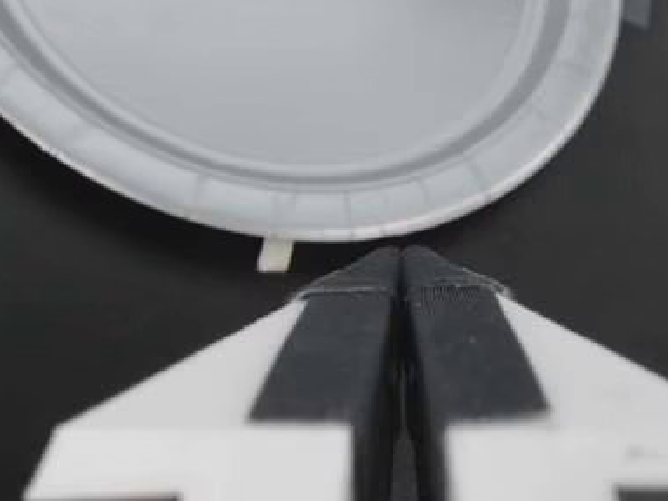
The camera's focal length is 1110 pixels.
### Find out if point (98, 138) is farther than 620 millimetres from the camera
no

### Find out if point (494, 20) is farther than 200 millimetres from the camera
yes

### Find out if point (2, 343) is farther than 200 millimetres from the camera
yes

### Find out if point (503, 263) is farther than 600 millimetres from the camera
no

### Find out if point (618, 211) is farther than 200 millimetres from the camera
yes

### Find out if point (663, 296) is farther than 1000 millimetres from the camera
no

